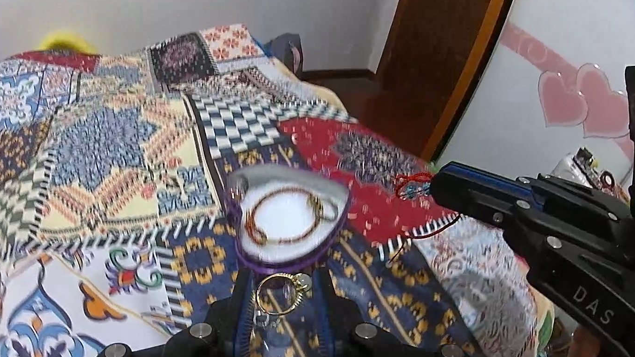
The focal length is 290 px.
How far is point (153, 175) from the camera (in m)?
0.248
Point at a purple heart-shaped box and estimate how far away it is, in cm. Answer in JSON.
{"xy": [289, 217], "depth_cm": 21.3}
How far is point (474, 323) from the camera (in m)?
0.177
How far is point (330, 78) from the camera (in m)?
1.924
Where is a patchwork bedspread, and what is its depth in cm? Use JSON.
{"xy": [98, 165], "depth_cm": 23.4}
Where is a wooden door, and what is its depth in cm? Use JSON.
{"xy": [447, 22], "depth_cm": 129.3}
